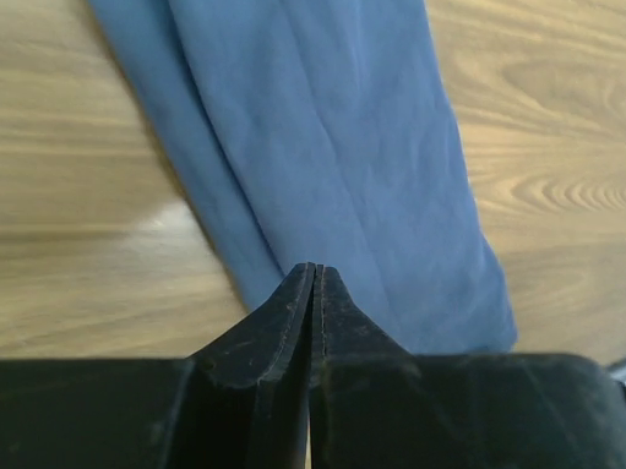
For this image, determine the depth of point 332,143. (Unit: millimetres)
~194 mm
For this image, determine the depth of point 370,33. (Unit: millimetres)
~188 mm
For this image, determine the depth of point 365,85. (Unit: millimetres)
~194 mm
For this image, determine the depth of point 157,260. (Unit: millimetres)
~180 mm
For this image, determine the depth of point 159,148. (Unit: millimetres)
~167 mm
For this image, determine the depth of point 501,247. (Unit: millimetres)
~306 mm
